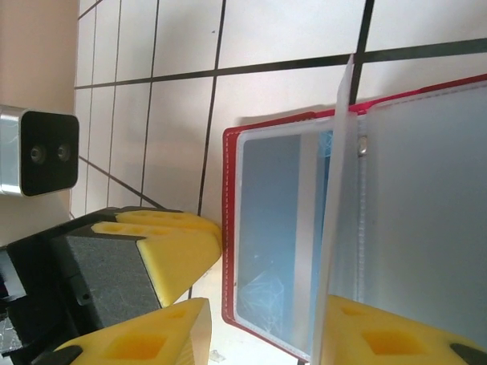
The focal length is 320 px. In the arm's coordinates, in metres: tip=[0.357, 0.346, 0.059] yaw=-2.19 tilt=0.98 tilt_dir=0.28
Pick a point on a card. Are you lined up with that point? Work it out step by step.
Card: at (277, 225)
Going straight down, the gripper lands at: (325, 296)
Error right in the image ~ -0.029 m
Error up in the image ~ 0.025 m
Image right, in the arm's axes = (cos(yaw), sin(yaw)) = (cos(-2.19), sin(-2.19)) = (-0.580, -0.814)
Image up, in the arm's axes = (-sin(yaw), cos(yaw)) = (0.814, -0.580)
Move = error right * image right + error up * image up = -0.029 * (-0.580, -0.814) + 0.025 * (0.814, -0.580) = (0.037, 0.009) m
New position = tip + move = (0.357, 0.346) + (0.037, 0.009) = (0.394, 0.355) m
Distance to move = sqrt(0.037**2 + 0.009**2) = 0.038 m
Lined up (within 0.02 m)? 0.038 >= 0.02, so no
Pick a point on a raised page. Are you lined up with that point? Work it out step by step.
Raised page: at (337, 200)
Going straight down, the gripper lands at: (325, 296)
Error right in the image ~ 0.004 m
Error up in the image ~ 0.034 m
Image right, in the arm's axes = (cos(yaw), sin(yaw)) = (cos(-2.19), sin(-2.19)) = (-0.580, -0.814)
Image up, in the arm's axes = (-sin(yaw), cos(yaw)) = (0.814, -0.580)
Move = error right * image right + error up * image up = 0.004 * (-0.580, -0.814) + 0.034 * (0.814, -0.580) = (0.025, -0.023) m
New position = tip + move = (0.357, 0.346) + (0.025, -0.023) = (0.382, 0.323) m
Distance to move = sqrt(0.025**2 + (-0.023)**2) = 0.034 m
Lined up (within 0.02 m)? 0.034 >= 0.02, so no
